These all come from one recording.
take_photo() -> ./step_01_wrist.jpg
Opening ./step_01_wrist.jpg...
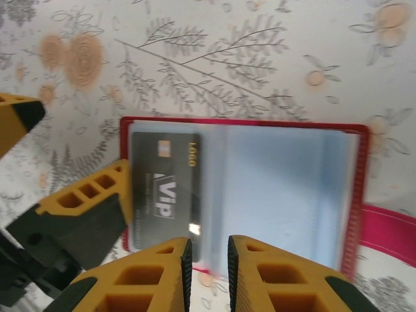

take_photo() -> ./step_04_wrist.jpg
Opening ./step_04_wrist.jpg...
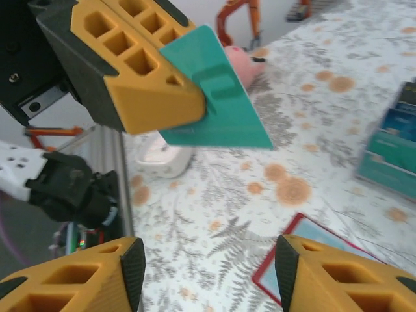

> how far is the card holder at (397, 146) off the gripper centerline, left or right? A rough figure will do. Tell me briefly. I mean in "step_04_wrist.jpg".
215 mm to the right.
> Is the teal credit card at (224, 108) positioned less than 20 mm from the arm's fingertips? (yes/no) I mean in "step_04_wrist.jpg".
No.
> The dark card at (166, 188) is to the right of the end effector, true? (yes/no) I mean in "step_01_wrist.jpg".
No.
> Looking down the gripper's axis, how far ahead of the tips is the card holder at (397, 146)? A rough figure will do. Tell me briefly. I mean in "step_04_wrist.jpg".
Roughly 195 mm ahead of the tips.
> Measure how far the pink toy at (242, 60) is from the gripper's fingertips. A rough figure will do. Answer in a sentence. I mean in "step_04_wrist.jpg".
I'd put it at 438 mm.
